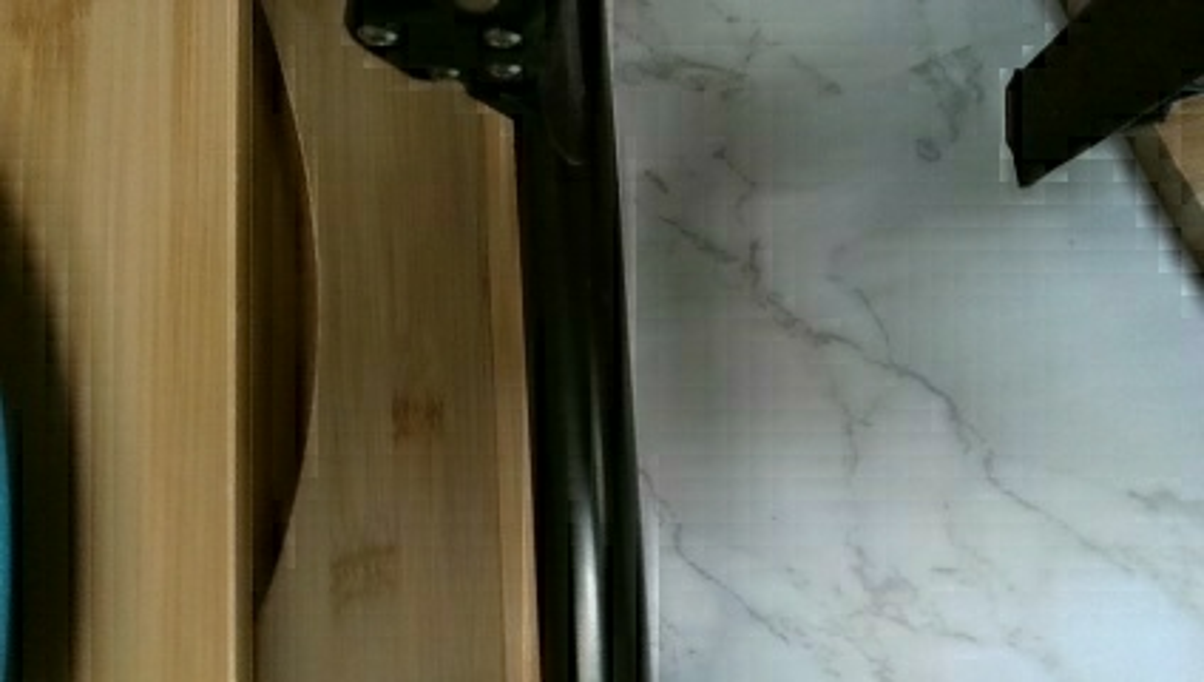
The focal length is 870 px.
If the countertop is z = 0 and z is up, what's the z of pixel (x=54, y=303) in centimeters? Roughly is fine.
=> 13
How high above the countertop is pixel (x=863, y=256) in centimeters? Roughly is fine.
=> 0
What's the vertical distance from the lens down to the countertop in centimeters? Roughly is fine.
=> 25
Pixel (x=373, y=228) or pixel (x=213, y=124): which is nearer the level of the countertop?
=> pixel (x=373, y=228)
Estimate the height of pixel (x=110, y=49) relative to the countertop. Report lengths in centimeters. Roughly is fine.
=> 13
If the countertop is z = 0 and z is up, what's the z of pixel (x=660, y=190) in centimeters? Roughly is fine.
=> 0
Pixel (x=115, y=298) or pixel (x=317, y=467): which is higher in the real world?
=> pixel (x=115, y=298)
